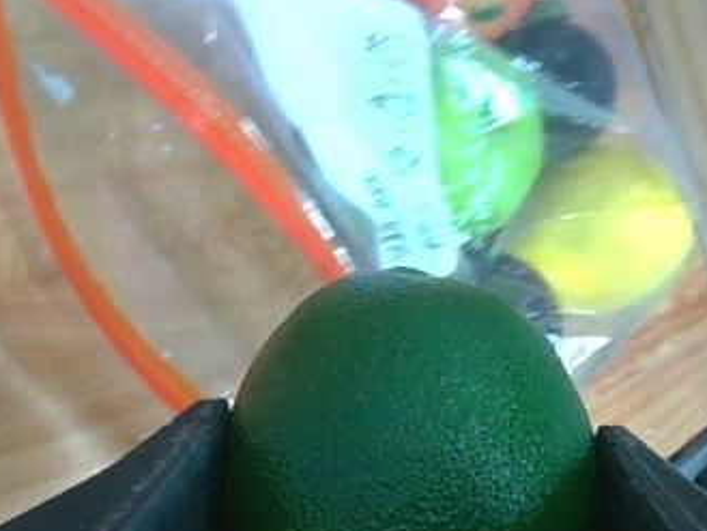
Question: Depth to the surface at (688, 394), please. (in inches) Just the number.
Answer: 18.2

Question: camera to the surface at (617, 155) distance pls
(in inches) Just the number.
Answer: 13.3

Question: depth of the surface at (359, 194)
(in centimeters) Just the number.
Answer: 22.6

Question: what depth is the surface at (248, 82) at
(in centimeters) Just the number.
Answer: 20.4

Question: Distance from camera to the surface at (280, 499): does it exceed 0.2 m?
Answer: no

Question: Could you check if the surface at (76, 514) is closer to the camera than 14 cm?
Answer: yes

